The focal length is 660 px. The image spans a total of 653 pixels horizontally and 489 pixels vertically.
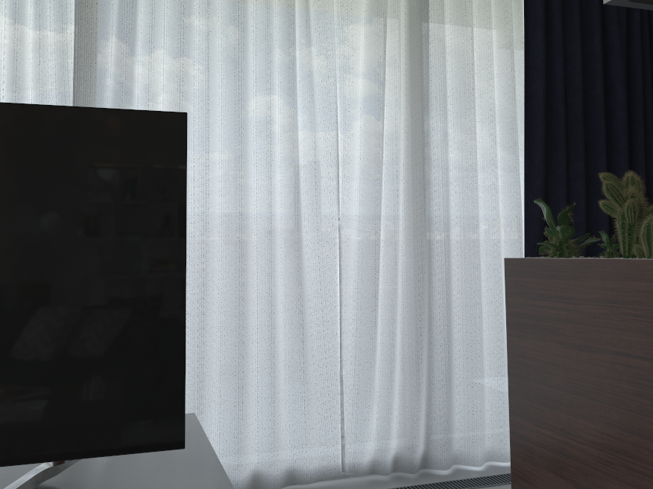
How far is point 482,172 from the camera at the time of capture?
317cm

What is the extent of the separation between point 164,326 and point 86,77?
1587mm

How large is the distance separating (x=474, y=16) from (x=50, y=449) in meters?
2.73

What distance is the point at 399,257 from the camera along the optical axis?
3012 millimetres

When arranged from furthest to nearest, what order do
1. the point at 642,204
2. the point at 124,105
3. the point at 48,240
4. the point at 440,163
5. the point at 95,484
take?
1. the point at 440,163
2. the point at 124,105
3. the point at 642,204
4. the point at 95,484
5. the point at 48,240

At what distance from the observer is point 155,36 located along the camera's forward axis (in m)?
2.66

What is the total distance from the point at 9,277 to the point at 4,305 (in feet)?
0.18

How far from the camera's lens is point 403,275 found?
3033mm

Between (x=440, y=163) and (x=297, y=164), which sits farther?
(x=440, y=163)

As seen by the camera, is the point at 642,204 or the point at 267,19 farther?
the point at 267,19

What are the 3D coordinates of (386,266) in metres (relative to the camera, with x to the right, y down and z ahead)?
(0.27, 0.10, 2.99)

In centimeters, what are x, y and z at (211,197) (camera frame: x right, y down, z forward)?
(-48, -20, 273)

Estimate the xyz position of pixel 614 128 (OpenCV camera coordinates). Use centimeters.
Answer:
(145, -59, 330)

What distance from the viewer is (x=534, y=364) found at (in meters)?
2.17

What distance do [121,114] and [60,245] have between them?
294mm

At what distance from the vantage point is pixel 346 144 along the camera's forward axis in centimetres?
291

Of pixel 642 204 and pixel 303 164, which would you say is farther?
pixel 303 164

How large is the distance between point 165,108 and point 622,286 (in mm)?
1867

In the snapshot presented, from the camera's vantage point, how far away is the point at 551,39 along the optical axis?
10.5 ft

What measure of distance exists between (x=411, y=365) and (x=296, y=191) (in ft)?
3.09

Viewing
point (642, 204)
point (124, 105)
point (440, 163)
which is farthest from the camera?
point (440, 163)

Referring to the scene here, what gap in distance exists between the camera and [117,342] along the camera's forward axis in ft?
4.41

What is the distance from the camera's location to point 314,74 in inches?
114
